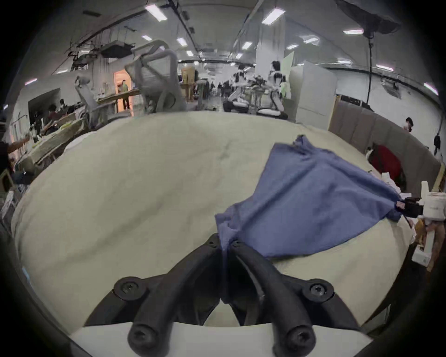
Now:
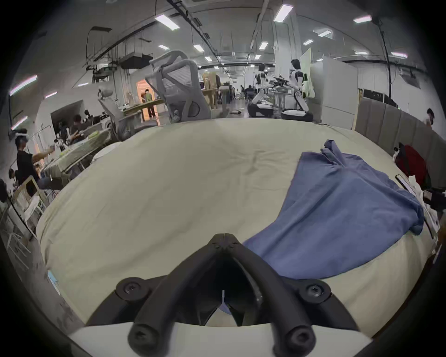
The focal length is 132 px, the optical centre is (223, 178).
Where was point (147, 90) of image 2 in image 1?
[124, 81]
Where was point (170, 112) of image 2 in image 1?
[145, 102]
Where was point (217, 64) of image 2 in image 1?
[198, 59]
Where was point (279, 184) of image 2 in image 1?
[251, 170]
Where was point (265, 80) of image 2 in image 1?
[244, 79]
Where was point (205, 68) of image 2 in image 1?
[185, 62]
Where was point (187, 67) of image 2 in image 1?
[167, 58]
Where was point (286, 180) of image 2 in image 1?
[258, 167]
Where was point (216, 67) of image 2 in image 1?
[196, 62]
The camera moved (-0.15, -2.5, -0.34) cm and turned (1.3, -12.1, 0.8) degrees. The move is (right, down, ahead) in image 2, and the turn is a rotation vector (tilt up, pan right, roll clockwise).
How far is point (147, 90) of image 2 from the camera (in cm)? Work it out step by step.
In image 1: (124, 81)
Lens distortion: too large to triangulate
Depth ≈ 490.1 cm
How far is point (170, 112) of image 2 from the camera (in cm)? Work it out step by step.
In image 1: (145, 102)
Lens distortion: too large to triangulate
Depth ≈ 96.3 cm
